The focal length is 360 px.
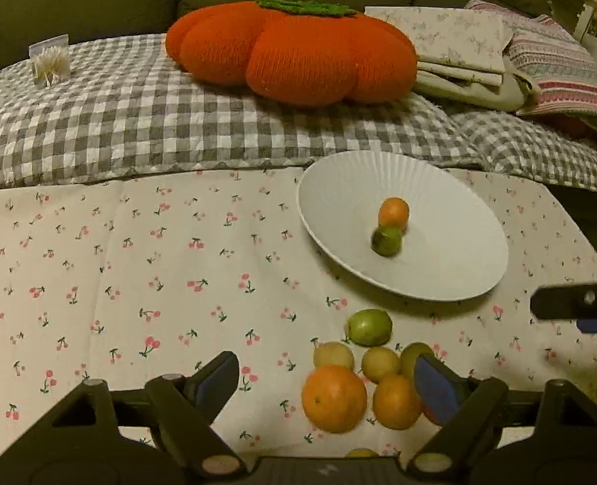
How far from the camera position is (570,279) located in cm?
35.5

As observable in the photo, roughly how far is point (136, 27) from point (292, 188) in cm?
66.5

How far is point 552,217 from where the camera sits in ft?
1.42

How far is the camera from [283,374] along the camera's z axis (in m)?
0.24

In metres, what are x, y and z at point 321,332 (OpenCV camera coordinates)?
(0.017, 0.069, 0.271)

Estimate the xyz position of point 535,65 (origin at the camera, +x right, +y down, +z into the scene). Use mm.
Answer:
(476, -383, 564)

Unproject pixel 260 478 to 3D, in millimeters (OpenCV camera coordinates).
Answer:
(-8, 41, 54)

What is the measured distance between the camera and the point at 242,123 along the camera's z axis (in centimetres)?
40.5

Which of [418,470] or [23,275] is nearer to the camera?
[418,470]

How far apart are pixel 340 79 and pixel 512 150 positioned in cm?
32.2

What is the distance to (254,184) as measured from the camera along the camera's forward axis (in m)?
0.39

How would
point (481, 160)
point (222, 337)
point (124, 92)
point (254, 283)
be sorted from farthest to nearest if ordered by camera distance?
1. point (481, 160)
2. point (124, 92)
3. point (254, 283)
4. point (222, 337)

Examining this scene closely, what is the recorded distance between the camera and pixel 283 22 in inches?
15.18

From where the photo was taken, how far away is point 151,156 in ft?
1.23

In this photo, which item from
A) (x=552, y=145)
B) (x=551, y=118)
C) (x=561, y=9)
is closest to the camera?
(x=552, y=145)

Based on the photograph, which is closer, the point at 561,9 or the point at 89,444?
the point at 89,444

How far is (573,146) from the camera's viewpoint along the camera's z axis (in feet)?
1.92

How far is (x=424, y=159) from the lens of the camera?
45.3 cm

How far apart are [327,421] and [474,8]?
93.6cm

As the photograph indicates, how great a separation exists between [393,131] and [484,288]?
268 millimetres

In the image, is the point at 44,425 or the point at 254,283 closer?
the point at 44,425

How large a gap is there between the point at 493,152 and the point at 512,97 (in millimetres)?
169

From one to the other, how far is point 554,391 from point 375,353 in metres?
0.18
